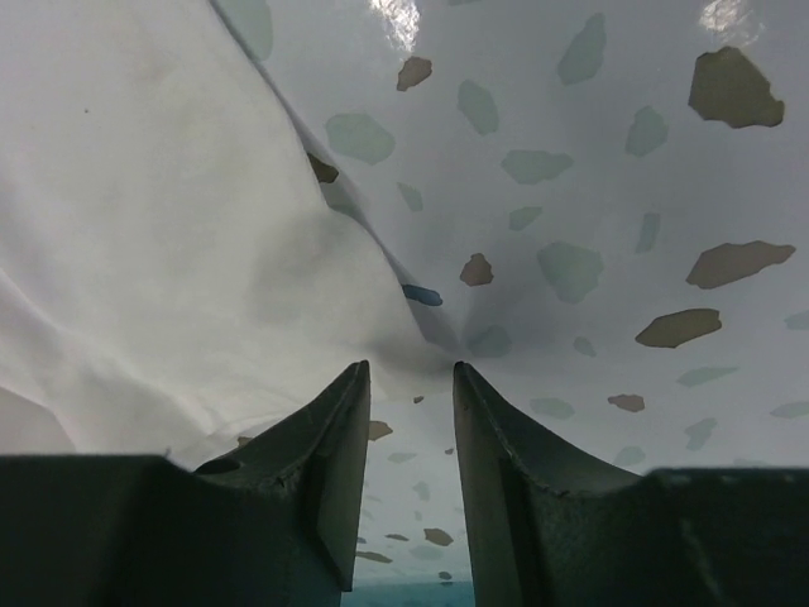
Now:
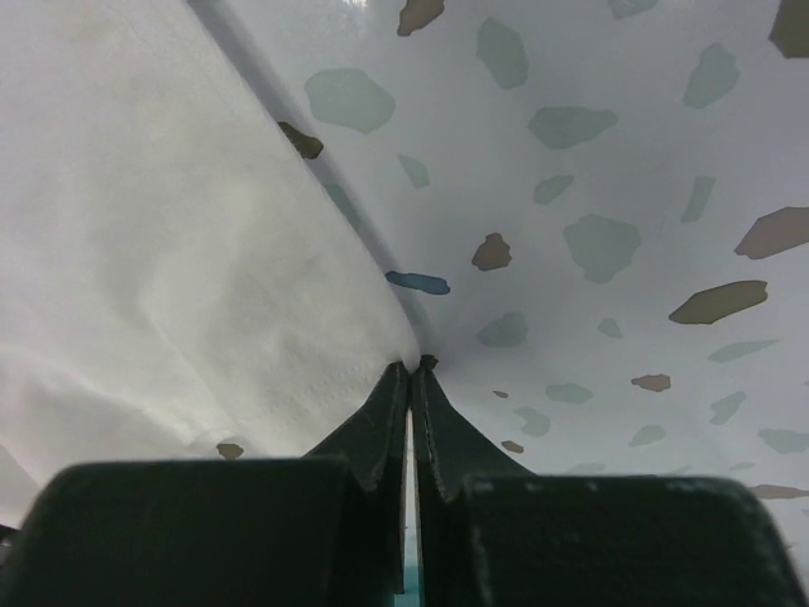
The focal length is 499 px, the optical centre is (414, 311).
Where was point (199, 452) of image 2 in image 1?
[217, 442]
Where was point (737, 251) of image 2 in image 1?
[688, 280]
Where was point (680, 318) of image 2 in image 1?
[646, 340]
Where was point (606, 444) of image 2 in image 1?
hidden
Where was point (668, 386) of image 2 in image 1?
[642, 407]
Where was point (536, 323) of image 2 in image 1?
[518, 337]
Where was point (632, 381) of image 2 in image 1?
[609, 399]
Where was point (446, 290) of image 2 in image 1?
[439, 302]
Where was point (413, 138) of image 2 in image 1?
[410, 170]
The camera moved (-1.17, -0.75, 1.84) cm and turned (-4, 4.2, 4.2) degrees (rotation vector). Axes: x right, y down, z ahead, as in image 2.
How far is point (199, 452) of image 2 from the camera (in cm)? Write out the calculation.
Match in image 1: (217, 442)
Lens distortion: small
Without the rotation = (217, 442) rotated by (4, -4.2, -4.2) degrees = (186, 424)
Disparity in y = 424 - 452 = -28 px
Pixels from centre = 424 - 311 = 113 px
Depth = (focal length * move down - pixels from centre * move ahead) / disparity = (499 * (-0.75) - 113 * 1.84) / (-28) = (-374.25 - 207.92) / (-28) = -582.17 / (-28) = 20.8 cm
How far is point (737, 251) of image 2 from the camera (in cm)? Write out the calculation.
Match in image 1: (688, 280)
Lens distortion: small
Without the rotation = (688, 280) rotated by (4, -4.2, -4.2) degrees = (640, 228)
Disparity in x = 640 - 737 = -97 px
Pixels from centre = 640 - 414 = 226 px
Depth = (focal length * move right - pixels from centre * move ahead) / disparity = (499 * (-1.17) - 226 * 1.84) / (-97) = (-583.83 - 415.84) / (-97) = -999.67 / (-97) = 10.3 cm
